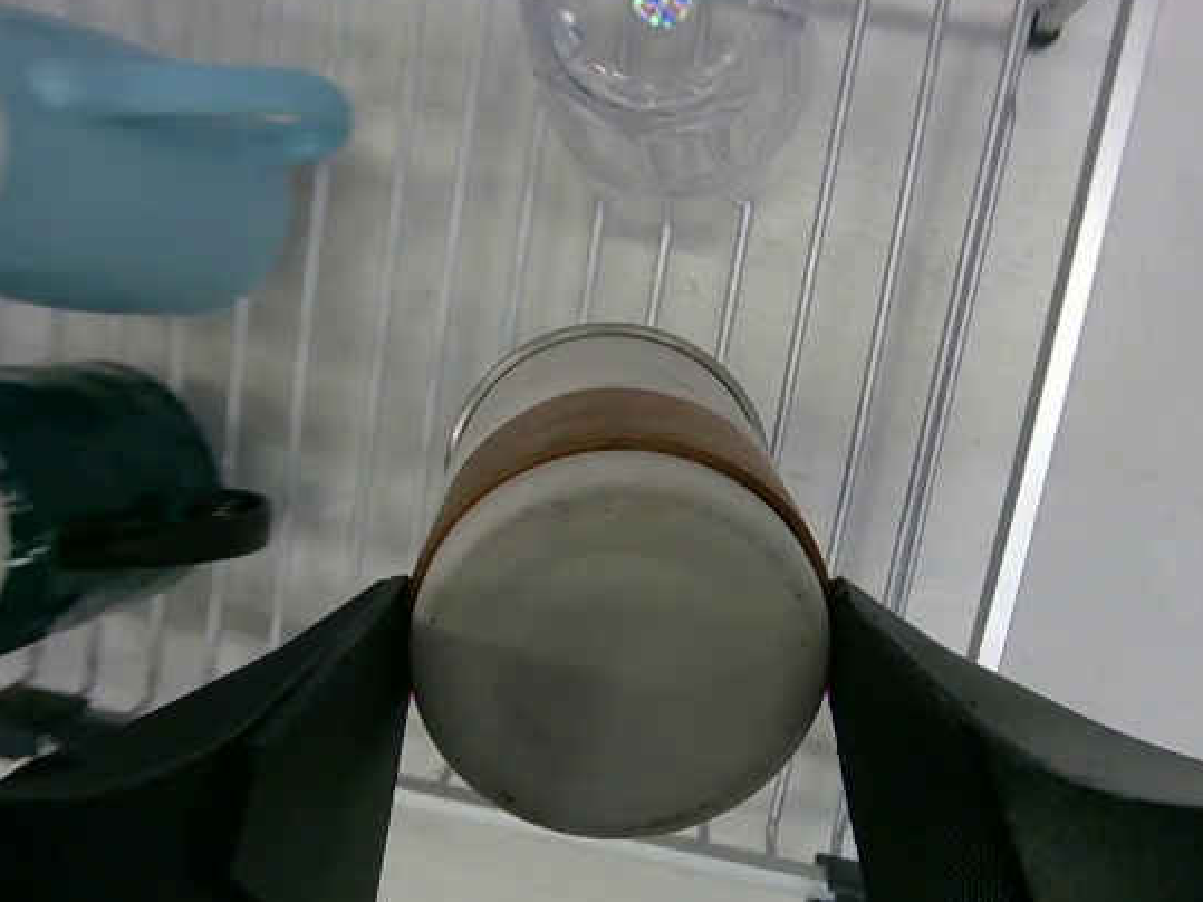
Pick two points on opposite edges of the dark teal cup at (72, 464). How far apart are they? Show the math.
Actual size ≈ 8.3 cm
Edge pixels: (67, 364), (81, 621)
Size in the image = √((81 - 67)² + (621 - 364)²) = 257 px
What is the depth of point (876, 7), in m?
0.309
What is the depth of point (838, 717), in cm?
12.3
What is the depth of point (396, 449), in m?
0.352
